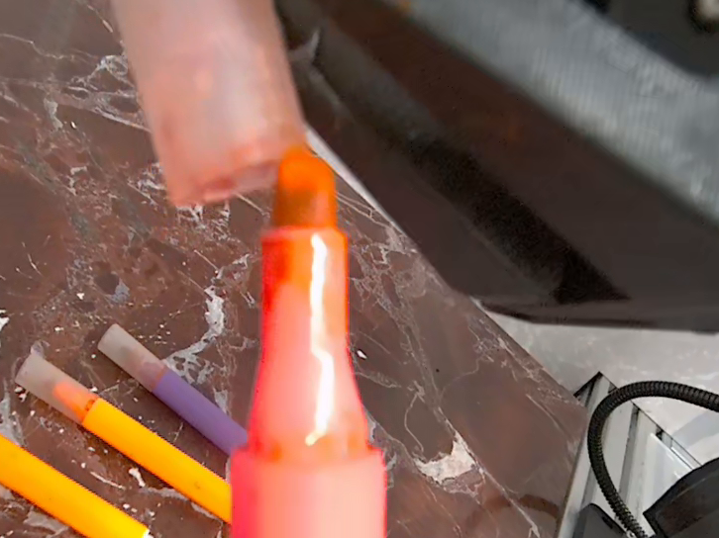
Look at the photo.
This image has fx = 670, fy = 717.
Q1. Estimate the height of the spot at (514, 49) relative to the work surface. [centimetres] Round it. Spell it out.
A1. twenty-five centimetres

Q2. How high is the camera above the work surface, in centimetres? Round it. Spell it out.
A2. twenty-six centimetres

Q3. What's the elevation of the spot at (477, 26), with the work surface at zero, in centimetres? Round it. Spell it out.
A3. twenty-five centimetres

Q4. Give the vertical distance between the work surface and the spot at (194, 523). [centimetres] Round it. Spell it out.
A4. zero centimetres

